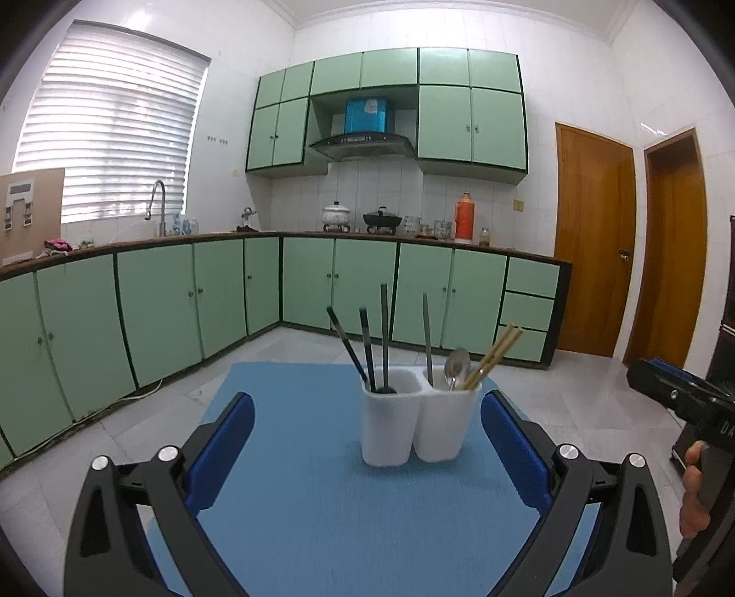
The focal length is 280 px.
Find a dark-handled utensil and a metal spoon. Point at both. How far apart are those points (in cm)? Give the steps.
Dark-handled utensil: pixel (363, 376), depth ≈ 32.9 cm
Metal spoon: pixel (458, 363), depth ≈ 36.7 cm
Gap across the image ≈ 12.8 cm
Depth gap = 36.7 - 32.9 = 3.8 cm
Total distance = sqrt(gap across the image^2 + depth gap^2) = sqrt(12.8^2 + 3.8^2) = 13.4 cm
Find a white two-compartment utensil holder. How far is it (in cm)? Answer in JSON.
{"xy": [445, 415], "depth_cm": 32.2}
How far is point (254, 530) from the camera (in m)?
0.216
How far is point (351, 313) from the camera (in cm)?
206.5
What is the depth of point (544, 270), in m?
1.542
